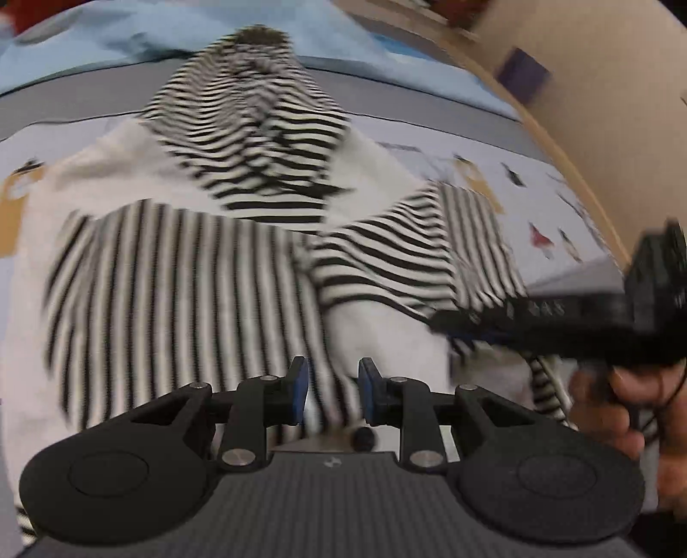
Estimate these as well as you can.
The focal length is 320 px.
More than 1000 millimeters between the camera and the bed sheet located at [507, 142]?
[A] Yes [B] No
B
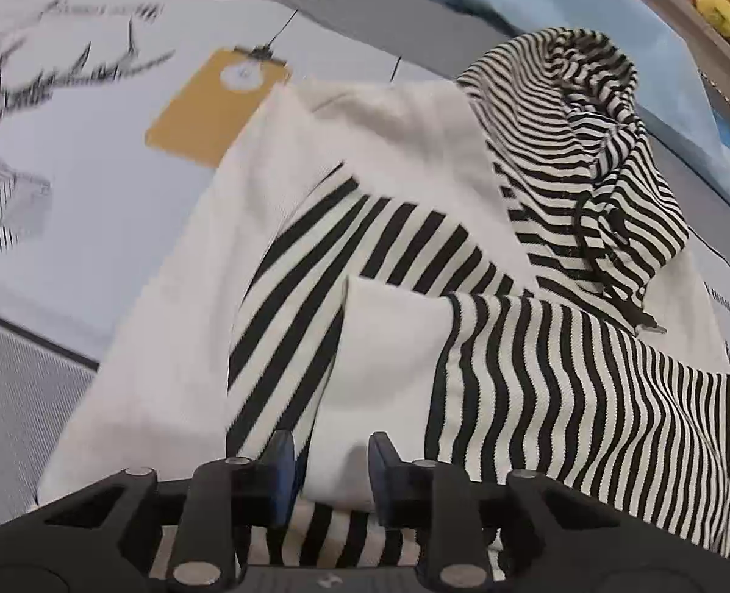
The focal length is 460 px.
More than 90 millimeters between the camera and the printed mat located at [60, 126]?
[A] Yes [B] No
A
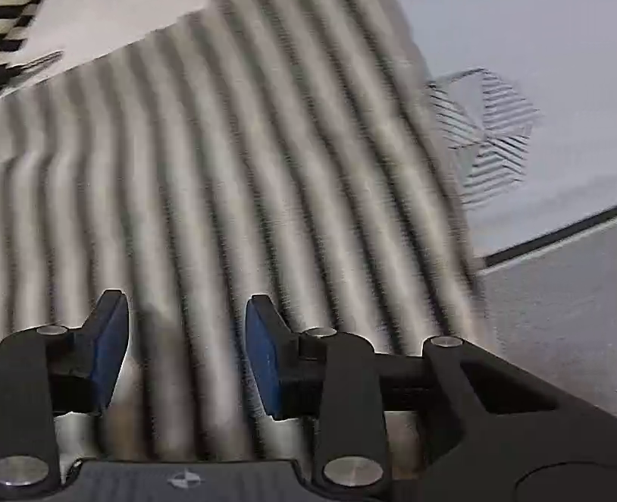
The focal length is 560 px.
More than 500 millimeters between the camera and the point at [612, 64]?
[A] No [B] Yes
A
